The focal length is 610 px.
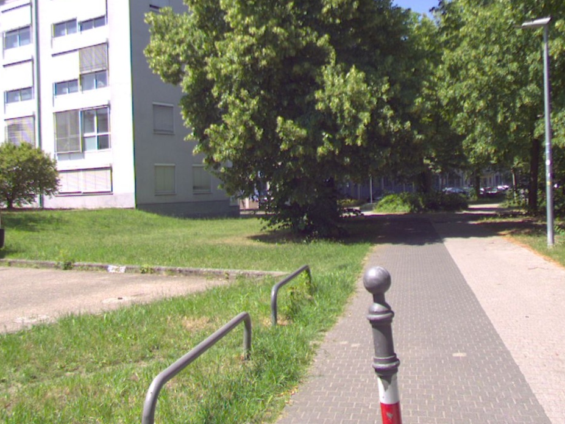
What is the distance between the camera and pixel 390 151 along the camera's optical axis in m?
15.3

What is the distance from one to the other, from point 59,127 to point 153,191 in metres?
6.66

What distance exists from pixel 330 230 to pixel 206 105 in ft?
16.6

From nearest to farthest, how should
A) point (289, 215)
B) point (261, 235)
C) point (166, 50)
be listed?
point (166, 50) < point (289, 215) < point (261, 235)

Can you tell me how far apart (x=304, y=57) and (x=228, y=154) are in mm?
3142

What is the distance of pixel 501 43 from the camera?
48.7ft

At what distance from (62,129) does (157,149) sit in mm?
5704

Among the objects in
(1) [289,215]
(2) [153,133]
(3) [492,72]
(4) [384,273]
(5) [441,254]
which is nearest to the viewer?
(4) [384,273]

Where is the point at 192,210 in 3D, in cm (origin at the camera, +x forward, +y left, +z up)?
(3287, 482, 10)

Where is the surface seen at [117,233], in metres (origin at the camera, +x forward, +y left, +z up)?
(21.56, 5.80, -0.72)

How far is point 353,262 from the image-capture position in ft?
35.2

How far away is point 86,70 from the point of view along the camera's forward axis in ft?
105

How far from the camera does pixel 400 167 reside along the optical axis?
1593 cm

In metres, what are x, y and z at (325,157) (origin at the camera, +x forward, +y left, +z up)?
(14.65, -1.04, 1.28)

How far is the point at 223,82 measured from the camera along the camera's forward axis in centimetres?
1525

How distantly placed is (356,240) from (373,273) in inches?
275

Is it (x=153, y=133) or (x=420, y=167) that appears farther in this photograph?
(x=153, y=133)

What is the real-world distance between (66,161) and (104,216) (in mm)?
8017

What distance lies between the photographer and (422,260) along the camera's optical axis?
11.4 meters

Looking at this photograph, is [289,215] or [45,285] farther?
[289,215]

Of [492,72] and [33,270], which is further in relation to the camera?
[492,72]

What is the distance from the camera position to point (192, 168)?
32.9 metres

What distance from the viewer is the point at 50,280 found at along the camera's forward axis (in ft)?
34.9
